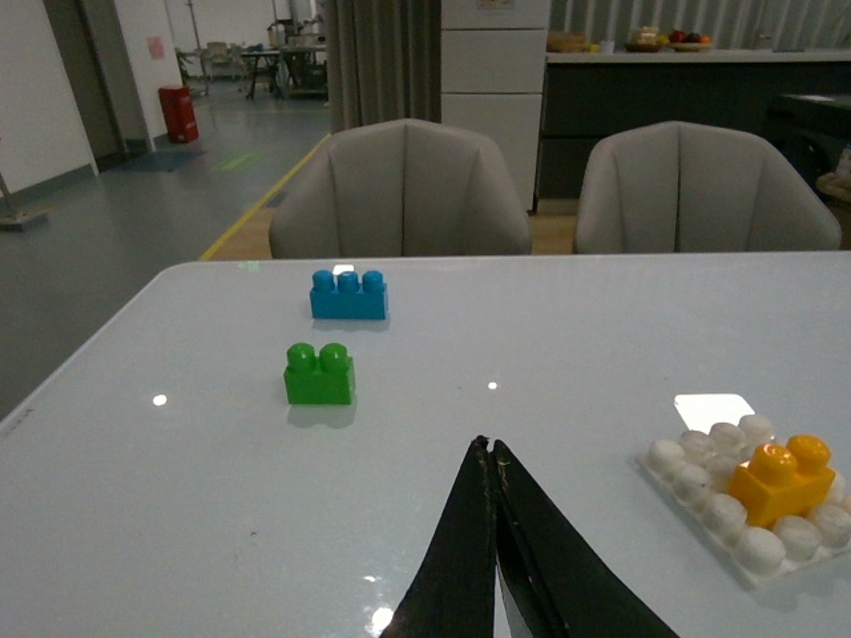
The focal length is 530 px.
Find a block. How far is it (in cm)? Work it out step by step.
Pixel: (343, 298)
Edges: (310, 294), (386, 296)
Size in pixels = sqrt((386 - 310)^2 + (296 - 294)^2) = 76 px
True size ≈ 10.1 cm
Depth = focal length * true size / size in pixels = 530 * 10.1 / 76 = 70.4 cm
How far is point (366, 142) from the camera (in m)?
1.03
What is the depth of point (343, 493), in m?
0.44
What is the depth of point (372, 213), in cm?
103.4
